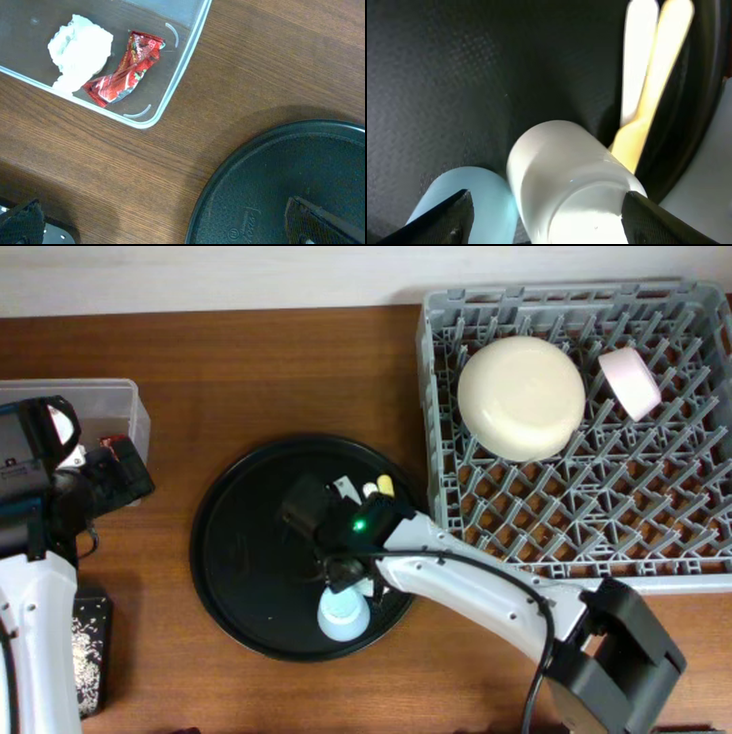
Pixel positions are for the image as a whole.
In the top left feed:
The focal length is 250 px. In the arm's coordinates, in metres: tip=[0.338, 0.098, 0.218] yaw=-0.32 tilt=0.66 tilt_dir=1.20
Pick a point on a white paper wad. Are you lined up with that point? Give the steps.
White paper wad: at (80, 48)
Spot straight below the gripper: (157, 184)
Offset right in the picture ≈ -0.098 m
Offset up in the picture ≈ 0.162 m
Picture right, in the arm's axes = (cos(yaw), sin(yaw)) = (cos(-0.32), sin(-0.32)) = (0.949, -0.315)
Picture up, in the arm's axes = (-sin(yaw), cos(yaw)) = (0.315, 0.949)
Move = offset right · picture right + offset up · picture up = -0.098 · (0.949, -0.315) + 0.162 · (0.315, 0.949) = (-0.042, 0.185) m
Goal = tip + move = (0.338, 0.098) + (-0.042, 0.185) = (0.296, 0.283) m
Distance to move = √((-0.042)² + 0.185²) = 0.190 m
Lined up (within 0.02 m)? 0.190 ≥ 0.02, so no
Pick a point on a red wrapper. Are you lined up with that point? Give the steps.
Red wrapper: at (125, 68)
Spot straight below the gripper: (157, 184)
Offset right in the picture ≈ -0.042 m
Offset up in the picture ≈ 0.139 m
Picture right, in the arm's axes = (cos(yaw), sin(yaw)) = (cos(-0.32), sin(-0.32)) = (0.949, -0.315)
Picture up, in the arm's axes = (-sin(yaw), cos(yaw)) = (0.315, 0.949)
Move = offset right · picture right + offset up · picture up = -0.042 · (0.949, -0.315) + 0.139 · (0.315, 0.949) = (0.004, 0.145) m
Goal = tip + move = (0.338, 0.098) + (0.004, 0.145) = (0.342, 0.243) m
Distance to move = √(0.004² + 0.145²) = 0.145 m
Lined up (within 0.02 m)? 0.145 ≥ 0.02, so no
